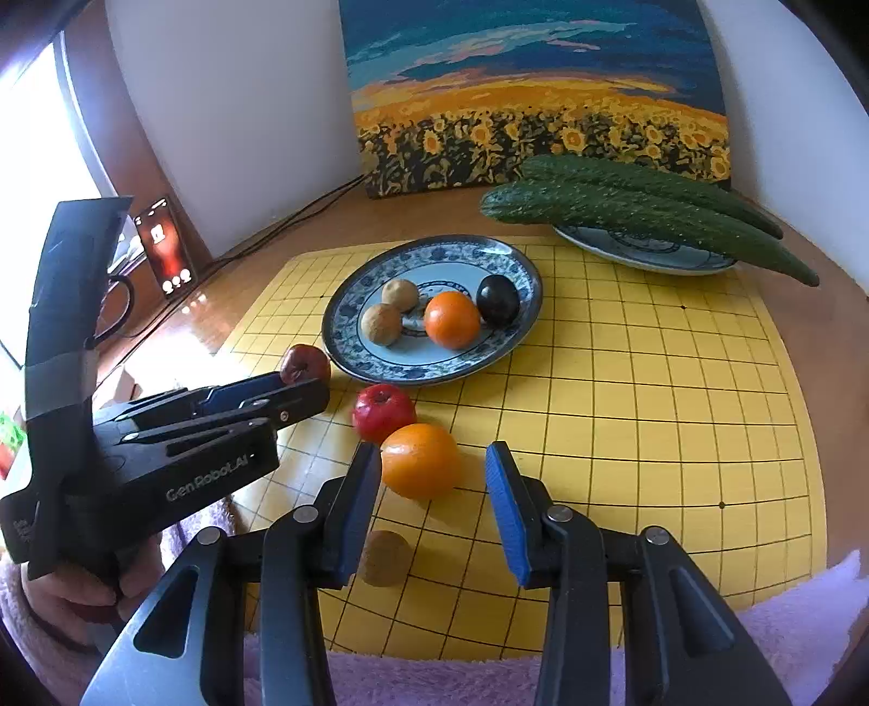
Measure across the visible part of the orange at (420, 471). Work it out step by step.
Actual size: about 3.2 cm
Endpoints: (419, 423), (422, 499)
Size in the image = sqrt((422 - 419)^2 + (499 - 423)^2) = 76 px
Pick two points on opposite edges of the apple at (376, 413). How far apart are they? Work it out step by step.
Actual size: about 3.0 cm
Endpoints: (354, 427), (407, 394)
Size in the image = sqrt((407 - 354)^2 + (427 - 394)^2) = 62 px
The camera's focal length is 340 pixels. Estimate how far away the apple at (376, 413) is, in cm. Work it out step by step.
Distance = focal length * actual size / size in the image = 340 * 3.0 / 62 = 16.5 cm
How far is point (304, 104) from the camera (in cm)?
36.2
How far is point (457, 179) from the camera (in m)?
0.368
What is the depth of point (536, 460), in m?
0.145
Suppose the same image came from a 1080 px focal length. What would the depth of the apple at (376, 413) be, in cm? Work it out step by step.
Distance = focal length * actual size / size in the image = 1080 * 3.0 / 62 = 52.3 cm
